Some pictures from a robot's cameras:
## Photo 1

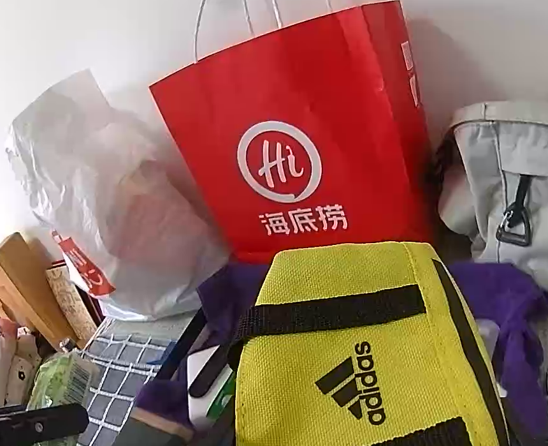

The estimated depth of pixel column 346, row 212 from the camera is 36.4 cm.
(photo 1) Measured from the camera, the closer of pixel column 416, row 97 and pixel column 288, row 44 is pixel column 288, row 44.
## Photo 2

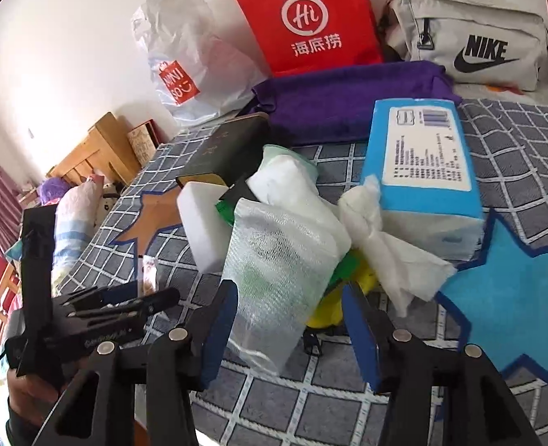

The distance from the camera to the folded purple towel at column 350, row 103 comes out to 35.4 cm.
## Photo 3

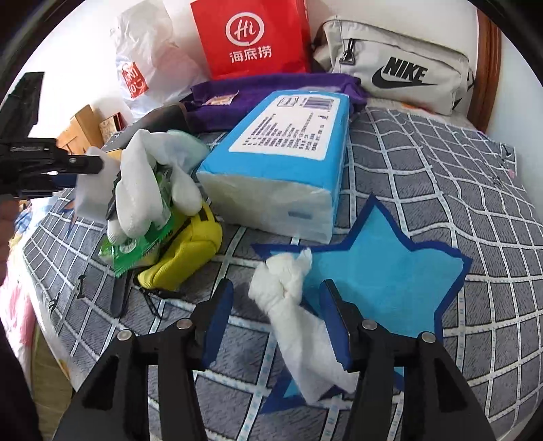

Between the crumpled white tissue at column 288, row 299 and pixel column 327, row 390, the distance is 5.6 cm.
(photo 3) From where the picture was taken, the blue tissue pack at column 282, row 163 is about 11.5 cm away.
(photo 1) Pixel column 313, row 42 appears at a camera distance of 29.0 cm.
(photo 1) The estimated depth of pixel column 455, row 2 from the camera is 32.1 cm.
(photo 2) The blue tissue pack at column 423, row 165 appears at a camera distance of 15.3 cm.
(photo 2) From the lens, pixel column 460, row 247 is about 14.2 cm away.
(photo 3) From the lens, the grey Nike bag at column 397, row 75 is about 26.1 cm away.
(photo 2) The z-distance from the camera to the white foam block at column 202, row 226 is 19.9 cm.
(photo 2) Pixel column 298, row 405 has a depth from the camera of 13.7 cm.
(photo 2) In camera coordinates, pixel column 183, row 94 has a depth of 46.0 cm.
